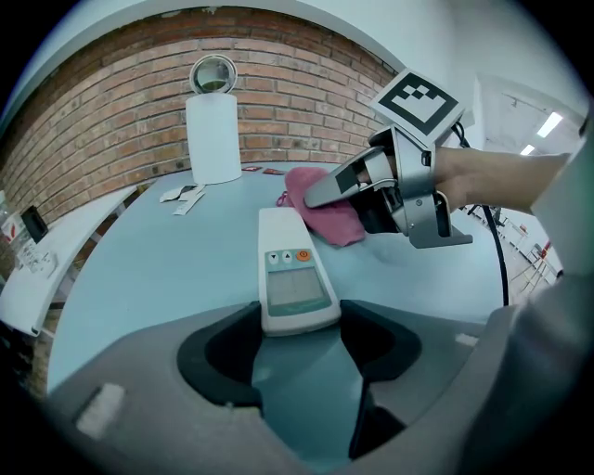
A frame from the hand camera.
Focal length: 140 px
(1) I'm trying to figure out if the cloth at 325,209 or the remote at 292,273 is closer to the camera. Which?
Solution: The remote.
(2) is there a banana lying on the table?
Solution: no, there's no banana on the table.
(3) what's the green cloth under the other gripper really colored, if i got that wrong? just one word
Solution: pink
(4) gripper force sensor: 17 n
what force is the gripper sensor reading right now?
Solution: the gripper force sensor reads 17 n.
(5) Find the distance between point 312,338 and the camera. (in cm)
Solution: Around 8.5cm.
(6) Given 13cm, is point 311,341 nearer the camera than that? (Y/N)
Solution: Y.
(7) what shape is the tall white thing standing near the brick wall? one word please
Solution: cylinder
